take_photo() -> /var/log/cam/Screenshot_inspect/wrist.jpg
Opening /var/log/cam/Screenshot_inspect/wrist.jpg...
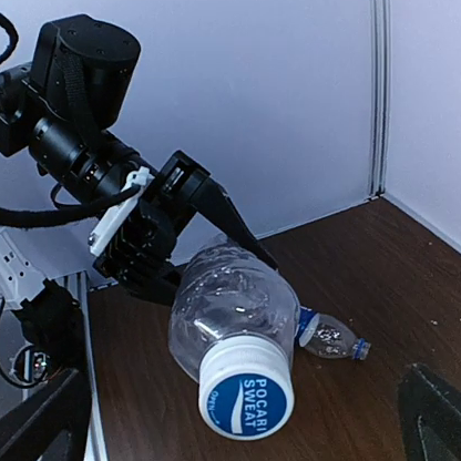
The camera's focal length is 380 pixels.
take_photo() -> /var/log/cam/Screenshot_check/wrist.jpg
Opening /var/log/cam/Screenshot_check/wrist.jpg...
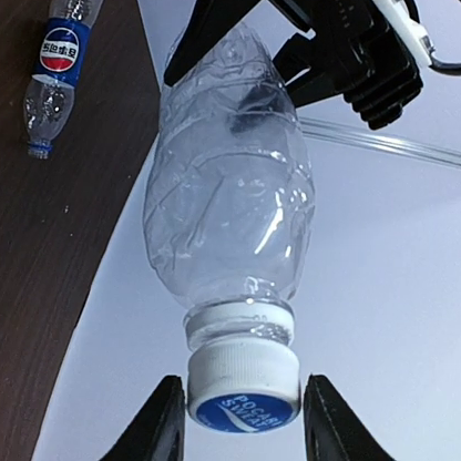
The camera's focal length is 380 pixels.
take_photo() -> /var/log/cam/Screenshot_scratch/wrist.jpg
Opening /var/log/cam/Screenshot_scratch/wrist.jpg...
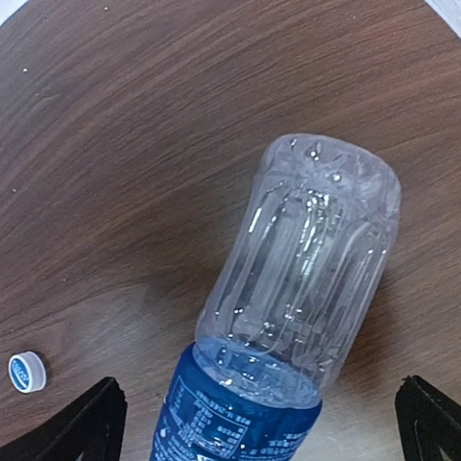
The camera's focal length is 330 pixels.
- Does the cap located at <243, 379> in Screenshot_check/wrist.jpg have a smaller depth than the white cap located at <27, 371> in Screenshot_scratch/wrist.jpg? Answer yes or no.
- yes
